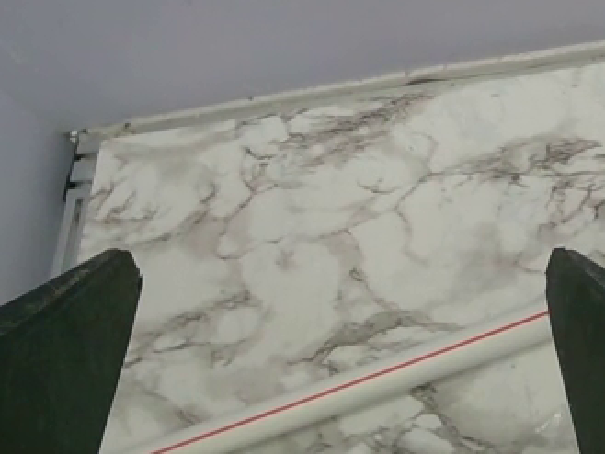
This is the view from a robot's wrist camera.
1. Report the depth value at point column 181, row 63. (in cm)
Roughly 61.1 centimetres
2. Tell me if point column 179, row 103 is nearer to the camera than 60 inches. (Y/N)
Y
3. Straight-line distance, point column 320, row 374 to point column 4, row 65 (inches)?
Roughly 14.7 inches
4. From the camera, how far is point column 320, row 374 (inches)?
Roughly 20.4 inches
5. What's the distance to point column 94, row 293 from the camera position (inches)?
Roughly 5.2 inches
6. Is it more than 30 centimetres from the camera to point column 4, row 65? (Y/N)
Y
